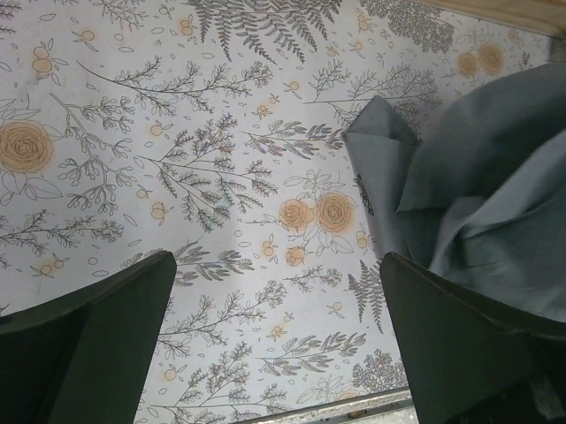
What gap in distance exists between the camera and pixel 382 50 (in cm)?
36.2

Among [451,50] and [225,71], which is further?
[451,50]

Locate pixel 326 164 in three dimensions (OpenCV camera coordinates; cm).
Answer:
(4.0, -5.1, 33.4)

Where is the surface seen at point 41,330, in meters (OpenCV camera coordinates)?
(-0.050, 0.023, 0.069)

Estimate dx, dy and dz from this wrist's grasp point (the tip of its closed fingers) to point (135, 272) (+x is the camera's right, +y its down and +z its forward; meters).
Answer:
(-0.046, 0.000, -0.035)

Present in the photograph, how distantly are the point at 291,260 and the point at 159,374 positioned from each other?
0.14 meters

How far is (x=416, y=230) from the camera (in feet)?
1.10

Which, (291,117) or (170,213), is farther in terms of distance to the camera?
(291,117)

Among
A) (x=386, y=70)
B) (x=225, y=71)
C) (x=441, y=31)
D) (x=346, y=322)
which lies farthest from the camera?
(x=441, y=31)

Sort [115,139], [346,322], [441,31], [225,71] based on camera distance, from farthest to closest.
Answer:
1. [441,31]
2. [346,322]
3. [225,71]
4. [115,139]

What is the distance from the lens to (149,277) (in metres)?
0.12

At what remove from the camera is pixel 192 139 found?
29.4cm

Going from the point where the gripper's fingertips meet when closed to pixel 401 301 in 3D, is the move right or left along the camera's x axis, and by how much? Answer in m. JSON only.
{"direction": "right", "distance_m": 0.047}

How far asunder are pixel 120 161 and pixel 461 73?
379 millimetres

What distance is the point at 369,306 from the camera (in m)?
0.34

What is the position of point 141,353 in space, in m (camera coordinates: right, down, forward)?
(-0.049, 0.047, 0.117)

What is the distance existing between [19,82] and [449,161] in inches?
13.97

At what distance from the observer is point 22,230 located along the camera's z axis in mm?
251

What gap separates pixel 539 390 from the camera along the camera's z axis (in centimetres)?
6.1

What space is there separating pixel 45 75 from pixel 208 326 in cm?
23.6

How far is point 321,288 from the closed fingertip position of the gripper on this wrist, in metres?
0.19

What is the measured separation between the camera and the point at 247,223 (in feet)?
1.00

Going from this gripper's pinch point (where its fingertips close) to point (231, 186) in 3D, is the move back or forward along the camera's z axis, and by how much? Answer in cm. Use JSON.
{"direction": "forward", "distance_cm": 15.4}

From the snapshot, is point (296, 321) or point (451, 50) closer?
point (296, 321)

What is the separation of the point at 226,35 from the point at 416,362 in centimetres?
30.4

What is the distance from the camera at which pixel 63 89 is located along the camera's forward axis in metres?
0.26

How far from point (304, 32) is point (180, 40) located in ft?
0.39
